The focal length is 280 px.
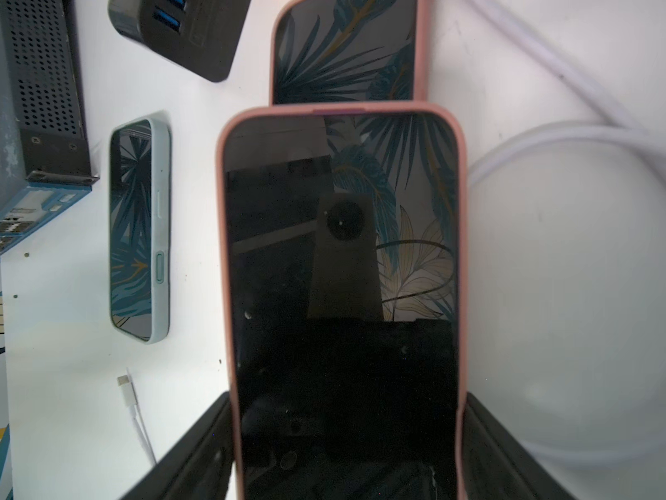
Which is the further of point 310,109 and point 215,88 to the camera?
point 215,88

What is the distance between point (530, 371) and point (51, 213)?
1.469 feet

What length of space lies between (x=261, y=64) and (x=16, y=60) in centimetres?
25.7

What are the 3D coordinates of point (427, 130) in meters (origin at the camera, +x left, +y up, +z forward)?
(-0.028, 0.032, 0.080)

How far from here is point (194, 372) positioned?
0.19 meters

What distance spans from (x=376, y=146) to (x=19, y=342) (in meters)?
0.60

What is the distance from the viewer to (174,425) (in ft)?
0.68

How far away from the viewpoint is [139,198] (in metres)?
0.21

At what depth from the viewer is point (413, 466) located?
0.273ft

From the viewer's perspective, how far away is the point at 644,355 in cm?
7.5

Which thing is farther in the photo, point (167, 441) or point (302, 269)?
point (167, 441)

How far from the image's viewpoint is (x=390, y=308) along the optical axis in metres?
0.08

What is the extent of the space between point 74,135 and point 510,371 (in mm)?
378

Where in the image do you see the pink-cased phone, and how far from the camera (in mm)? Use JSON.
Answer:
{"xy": [341, 259], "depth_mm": 83}

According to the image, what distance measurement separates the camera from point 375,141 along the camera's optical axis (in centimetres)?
8.1

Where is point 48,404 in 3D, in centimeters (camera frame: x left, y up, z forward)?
(34.4, -17.5, 35.8)

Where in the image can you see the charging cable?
[128,394]

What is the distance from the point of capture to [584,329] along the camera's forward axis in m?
0.08

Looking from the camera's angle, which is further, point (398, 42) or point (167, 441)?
point (167, 441)
